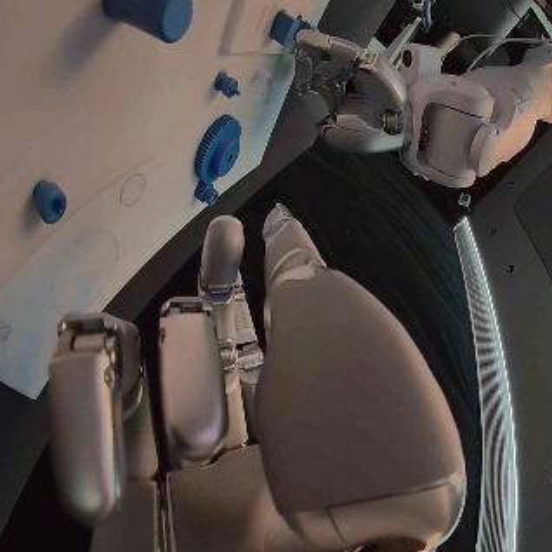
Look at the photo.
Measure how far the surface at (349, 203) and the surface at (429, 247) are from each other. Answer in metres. Approximately 0.88 meters.
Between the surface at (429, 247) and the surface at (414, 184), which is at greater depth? The surface at (414, 184).
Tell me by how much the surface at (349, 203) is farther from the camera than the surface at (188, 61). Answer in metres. Approximately 1.11 meters.
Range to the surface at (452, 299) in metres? Approximately 1.43 meters.
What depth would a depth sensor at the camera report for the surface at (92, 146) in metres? Approximately 0.10 meters.
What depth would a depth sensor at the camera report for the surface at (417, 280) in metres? Approximately 1.26 meters.
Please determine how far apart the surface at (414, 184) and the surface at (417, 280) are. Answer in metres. Approximately 1.27 meters.
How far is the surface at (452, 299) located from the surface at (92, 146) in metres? Approximately 1.94 meters.
